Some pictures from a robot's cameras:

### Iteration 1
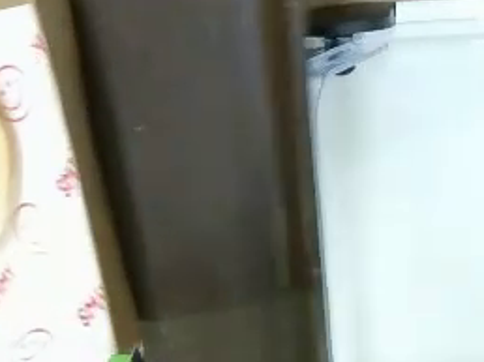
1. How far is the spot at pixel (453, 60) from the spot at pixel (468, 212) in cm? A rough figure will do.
9 centimetres.

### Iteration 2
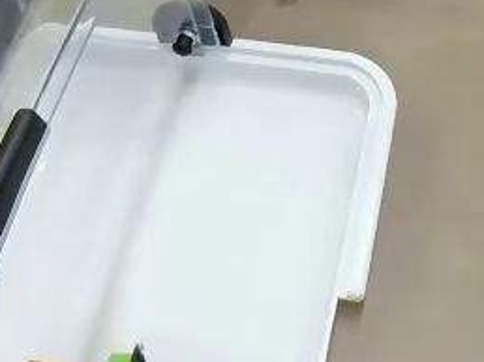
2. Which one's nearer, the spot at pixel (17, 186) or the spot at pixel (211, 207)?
The spot at pixel (17, 186).
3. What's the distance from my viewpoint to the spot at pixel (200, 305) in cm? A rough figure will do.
43 centimetres.
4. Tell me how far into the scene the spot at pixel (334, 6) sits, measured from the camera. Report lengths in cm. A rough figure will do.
54 centimetres.

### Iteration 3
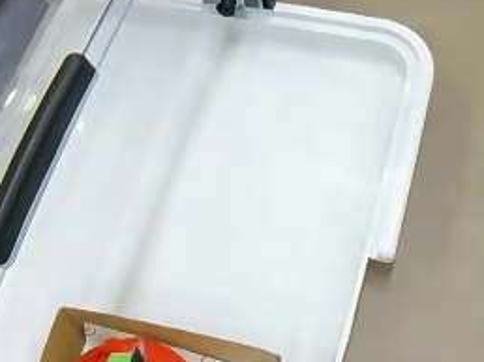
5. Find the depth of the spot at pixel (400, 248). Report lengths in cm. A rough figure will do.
43 centimetres.
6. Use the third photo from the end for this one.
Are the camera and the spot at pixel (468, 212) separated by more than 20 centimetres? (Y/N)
Y.
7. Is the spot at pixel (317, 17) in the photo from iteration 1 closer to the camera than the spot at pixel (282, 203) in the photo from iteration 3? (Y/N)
Y.
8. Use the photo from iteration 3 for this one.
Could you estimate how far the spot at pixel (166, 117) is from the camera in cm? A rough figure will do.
50 centimetres.
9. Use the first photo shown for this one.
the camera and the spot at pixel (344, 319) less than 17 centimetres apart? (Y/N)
N.
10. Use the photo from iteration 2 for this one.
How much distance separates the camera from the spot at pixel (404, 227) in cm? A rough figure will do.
44 centimetres.
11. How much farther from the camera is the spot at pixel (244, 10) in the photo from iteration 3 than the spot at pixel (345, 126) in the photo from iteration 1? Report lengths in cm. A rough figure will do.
11 centimetres.
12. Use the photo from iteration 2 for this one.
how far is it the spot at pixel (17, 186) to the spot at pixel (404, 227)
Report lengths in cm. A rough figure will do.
26 centimetres.
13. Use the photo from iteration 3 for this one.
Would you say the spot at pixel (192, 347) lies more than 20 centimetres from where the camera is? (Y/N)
Y.
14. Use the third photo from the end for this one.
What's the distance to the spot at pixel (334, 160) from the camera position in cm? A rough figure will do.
39 centimetres.
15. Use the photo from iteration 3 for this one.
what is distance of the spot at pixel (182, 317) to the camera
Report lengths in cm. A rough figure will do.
43 centimetres.
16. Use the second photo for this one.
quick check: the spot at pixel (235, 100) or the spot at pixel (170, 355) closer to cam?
The spot at pixel (170, 355).
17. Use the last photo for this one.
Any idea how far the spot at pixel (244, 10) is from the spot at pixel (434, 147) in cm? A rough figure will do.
17 centimetres.
